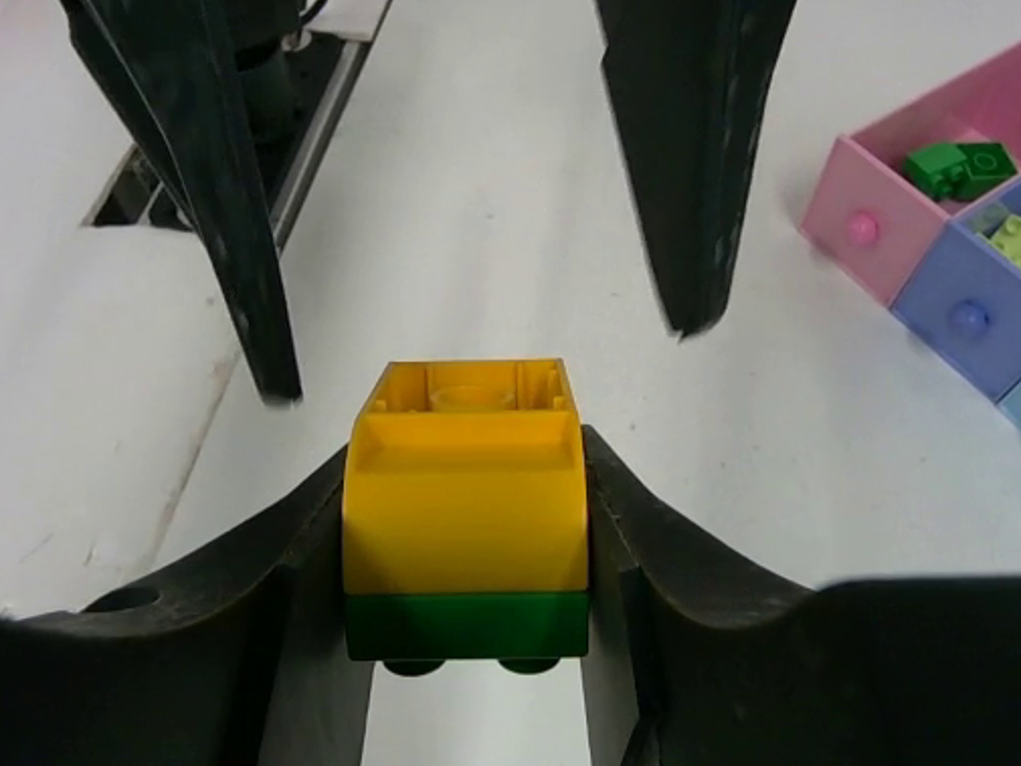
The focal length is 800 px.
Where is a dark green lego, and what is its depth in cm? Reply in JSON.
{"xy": [935, 166], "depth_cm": 47.0}
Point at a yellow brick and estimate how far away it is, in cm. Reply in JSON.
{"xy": [468, 473], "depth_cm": 10.3}
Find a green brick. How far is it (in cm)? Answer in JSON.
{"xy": [421, 625], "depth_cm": 10.5}
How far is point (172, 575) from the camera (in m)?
0.083
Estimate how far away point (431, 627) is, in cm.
10.5
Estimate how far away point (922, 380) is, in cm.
42.9
